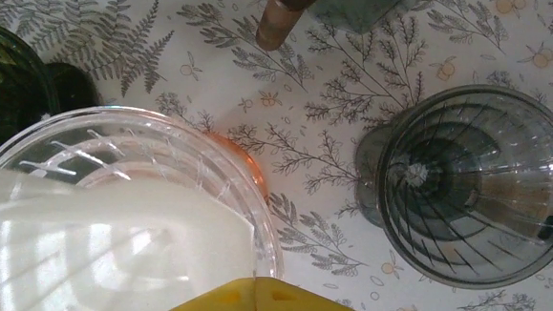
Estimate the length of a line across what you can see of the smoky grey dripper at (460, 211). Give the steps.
Actual span ≈ 10.3 cm
Edge pixels: (460, 87), (460, 286)
Span in the image = 286 − 87 = 199 px
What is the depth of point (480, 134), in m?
0.22
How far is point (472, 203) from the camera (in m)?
0.24
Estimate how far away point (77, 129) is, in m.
0.12
